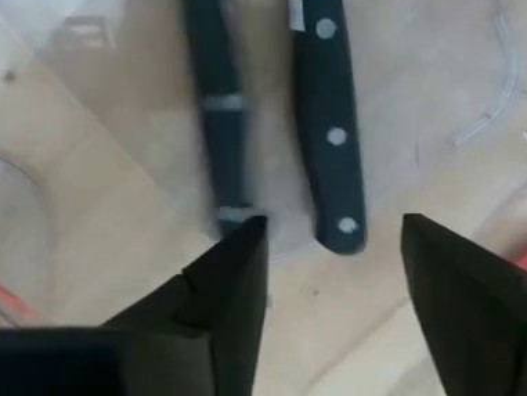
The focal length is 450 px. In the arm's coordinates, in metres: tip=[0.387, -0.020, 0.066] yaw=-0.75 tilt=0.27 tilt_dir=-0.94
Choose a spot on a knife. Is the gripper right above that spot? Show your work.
Knife: at (331, 89)
Going straight down, the gripper lands at: (274, 141)
Offset right in the image ~ 0.015 m
Offset up in the image ~ 0.022 m
Image right, in the arm's axes = (cos(yaw), sin(yaw)) = (cos(-0.75), sin(-0.75)) = (0.732, -0.682)
Image up, in the arm's axes = (-sin(yaw), cos(yaw)) = (0.682, 0.732)
Move = offset right * image right + offset up * image up = 0.015 * (0.732, -0.682) + 0.022 * (0.682, 0.732) = (0.026, 0.006) m
Goal = tip + move = (0.387, -0.020) + (0.026, 0.006) = (0.413, -0.014) m
Length of the move = sqrt(0.026**2 + 0.006**2) = 0.027 m
Lined up (within 0.02 m)? 0.027 >= 0.02, so no
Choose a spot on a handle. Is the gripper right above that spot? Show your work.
Handle: at (321, 54)
Going straight down, the gripper lands at: (274, 141)
Offset right in the image ~ 0.012 m
Offset up in the image ~ 0.033 m
Image right, in the arm's axes = (cos(yaw), sin(yaw)) = (cos(-0.75), sin(-0.75)) = (0.732, -0.682)
Image up, in the arm's axes = (-sin(yaw), cos(yaw)) = (0.682, 0.732)
Move = offset right * image right + offset up * image up = 0.012 * (0.732, -0.682) + 0.033 * (0.682, 0.732) = (0.031, 0.016) m
Goal = tip + move = (0.387, -0.020) + (0.031, 0.016) = (0.418, -0.004) m
Length of the move = sqrt(0.031**2 + 0.016**2) = 0.035 m
Lined up (within 0.02 m)? 0.035 >= 0.02, so no
